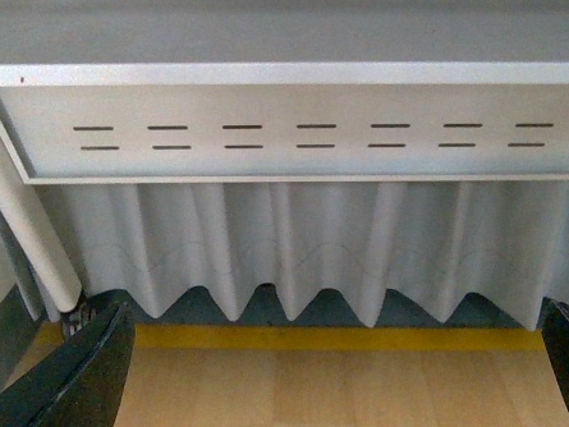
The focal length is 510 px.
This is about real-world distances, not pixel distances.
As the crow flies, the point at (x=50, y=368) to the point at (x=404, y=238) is 75.6 cm.
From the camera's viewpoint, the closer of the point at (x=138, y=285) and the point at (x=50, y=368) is the point at (x=50, y=368).
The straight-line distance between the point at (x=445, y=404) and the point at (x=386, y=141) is 42.0 cm.
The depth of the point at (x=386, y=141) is 61.4 cm.
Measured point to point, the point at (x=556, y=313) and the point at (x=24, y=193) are 65.5 cm apart.
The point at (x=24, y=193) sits 63.1 cm from the camera.
